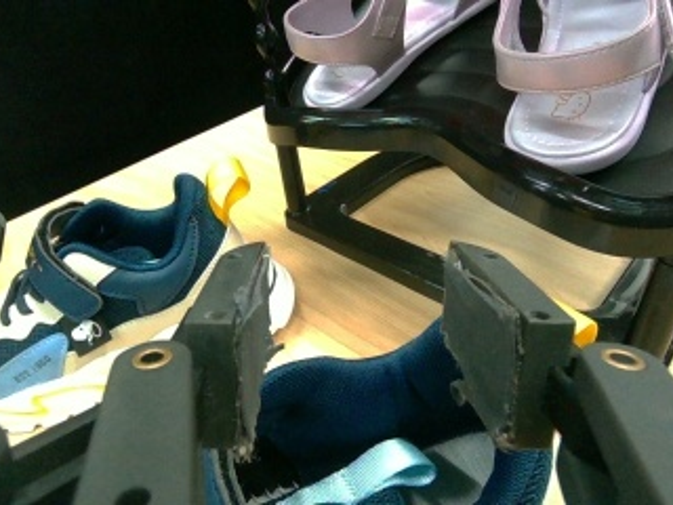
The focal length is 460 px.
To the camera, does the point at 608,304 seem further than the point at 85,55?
No

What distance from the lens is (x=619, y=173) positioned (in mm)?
189

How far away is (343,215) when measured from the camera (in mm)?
359

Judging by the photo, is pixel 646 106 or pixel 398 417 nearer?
pixel 398 417

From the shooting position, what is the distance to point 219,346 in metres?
0.071

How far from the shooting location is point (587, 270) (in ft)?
0.977

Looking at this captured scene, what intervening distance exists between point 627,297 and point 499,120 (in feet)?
0.410

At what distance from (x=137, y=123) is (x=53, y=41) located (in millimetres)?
242

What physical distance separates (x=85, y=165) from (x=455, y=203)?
100.2 cm

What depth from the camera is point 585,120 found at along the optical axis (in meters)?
0.193

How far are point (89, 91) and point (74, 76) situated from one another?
4.2 cm

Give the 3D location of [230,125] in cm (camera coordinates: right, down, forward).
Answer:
(-13.5, -16.2, 57.5)

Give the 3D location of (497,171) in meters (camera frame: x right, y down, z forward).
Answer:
(0.071, -0.036, 0.204)

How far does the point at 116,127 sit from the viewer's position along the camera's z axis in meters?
1.084

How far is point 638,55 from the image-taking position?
0.158 metres

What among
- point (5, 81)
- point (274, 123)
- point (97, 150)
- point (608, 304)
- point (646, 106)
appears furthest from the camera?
point (97, 150)

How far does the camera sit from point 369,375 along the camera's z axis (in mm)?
159

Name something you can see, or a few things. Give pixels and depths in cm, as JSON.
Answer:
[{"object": "navy heel collar", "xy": [369, 405], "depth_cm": 16.2}]
